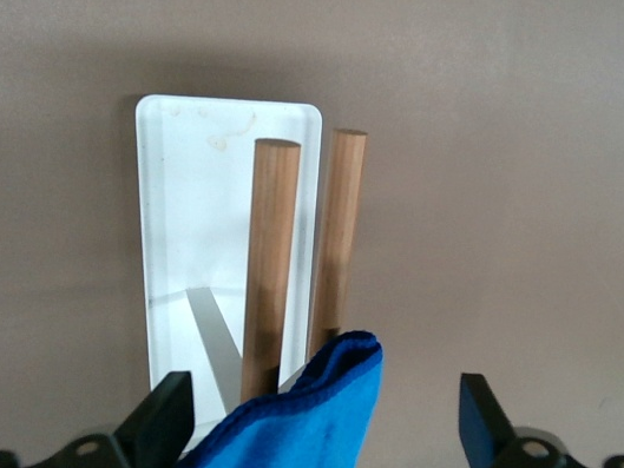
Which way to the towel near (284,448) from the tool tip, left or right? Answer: Left.
